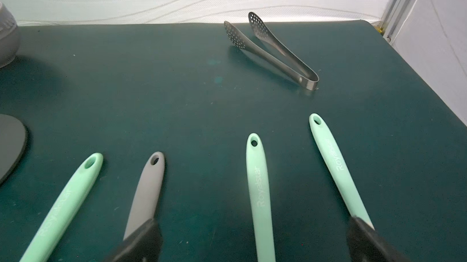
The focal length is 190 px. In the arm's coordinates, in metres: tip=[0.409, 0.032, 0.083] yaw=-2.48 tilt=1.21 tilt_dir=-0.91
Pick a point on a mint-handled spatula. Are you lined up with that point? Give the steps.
Mint-handled spatula: at (74, 193)
Going straight down, the gripper lands at: (250, 258)
Offset right in the image ~ -0.150 m
Offset up in the image ~ 0.040 m
Image right, in the arm's axes = (cos(yaw), sin(yaw)) = (cos(-2.48), sin(-2.48)) = (-0.789, -0.614)
Image up, in the arm's axes = (-sin(yaw), cos(yaw)) = (0.614, -0.789)
Move = offset right * image right + offset up * image up = -0.150 * (-0.789, -0.614) + 0.040 * (0.614, -0.789) = (0.143, 0.061) m
Goal = tip + move = (0.409, 0.032) + (0.143, 0.061) = (0.552, 0.093) m
Length of the move = sqrt(0.143**2 + 0.061**2) = 0.155 m
Lined up (within 0.02 m)? 0.155 >= 0.02, so no
